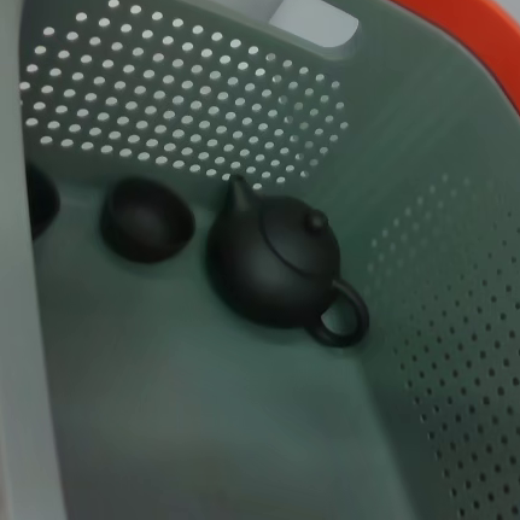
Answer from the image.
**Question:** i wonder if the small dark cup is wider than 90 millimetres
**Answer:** No.

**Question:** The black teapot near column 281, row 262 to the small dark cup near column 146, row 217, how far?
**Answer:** The distance from the black teapot to the small dark cup is 73 millimetres.

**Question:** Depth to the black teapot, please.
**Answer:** The scene depth at the black teapot is 382 millimetres.

